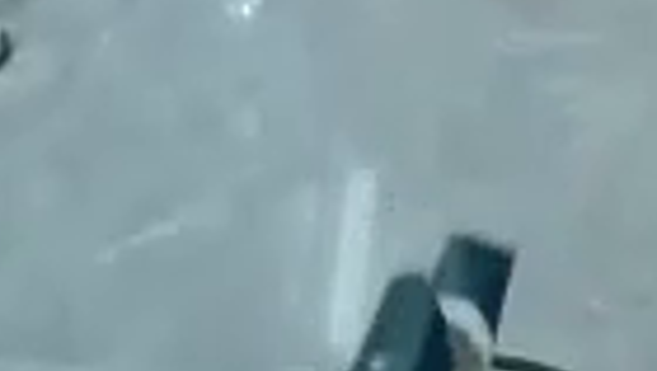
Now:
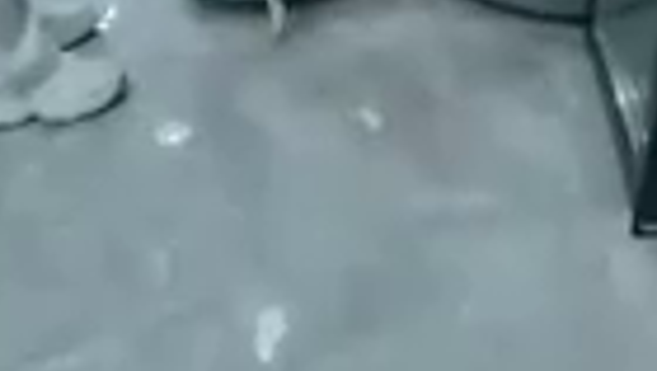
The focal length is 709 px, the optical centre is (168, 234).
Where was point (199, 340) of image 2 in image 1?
[295, 199]
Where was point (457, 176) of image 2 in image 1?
[555, 16]
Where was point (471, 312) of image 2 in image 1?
[578, 156]
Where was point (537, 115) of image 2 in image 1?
out of view
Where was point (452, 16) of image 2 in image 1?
out of view
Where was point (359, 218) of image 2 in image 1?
[453, 64]
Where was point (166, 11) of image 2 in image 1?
out of view
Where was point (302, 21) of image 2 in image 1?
out of view
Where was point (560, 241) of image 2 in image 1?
out of view
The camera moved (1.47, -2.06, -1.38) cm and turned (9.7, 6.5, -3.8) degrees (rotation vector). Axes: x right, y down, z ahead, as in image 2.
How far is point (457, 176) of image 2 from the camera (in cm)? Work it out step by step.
In image 1: (555, 16)
Lens distortion: too large to triangulate
Depth ~ 82.7 cm
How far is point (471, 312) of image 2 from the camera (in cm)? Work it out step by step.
In image 1: (578, 156)
Lens distortion: too large to triangulate
Depth ~ 68.1 cm
